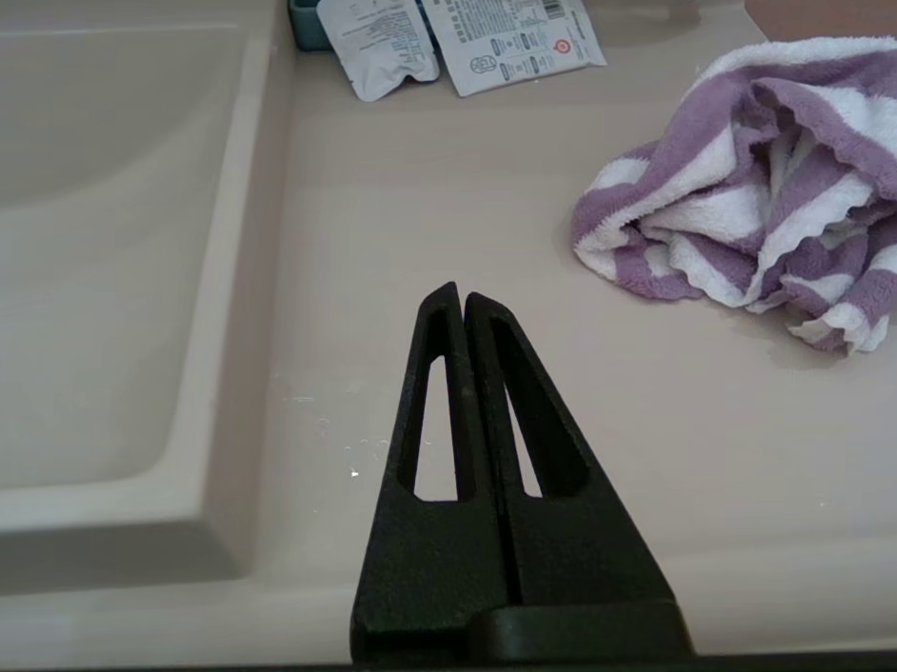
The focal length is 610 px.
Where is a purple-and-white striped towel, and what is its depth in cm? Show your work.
Position in the image: (802, 183)
Endpoints: (688, 89), (894, 302)
Span in pixels = √((894 - 688)² + (302 - 89)²) = 296 px
Real span ≈ 13.6 cm
Distance from the camera = focal length × real span / span in pixels = 610 × 13.6 / 296 = 28.0 cm
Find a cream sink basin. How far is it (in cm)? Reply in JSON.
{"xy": [3, 304], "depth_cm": 39.2}
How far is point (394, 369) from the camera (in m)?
0.302
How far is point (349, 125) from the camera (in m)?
0.411
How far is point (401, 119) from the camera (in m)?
0.411
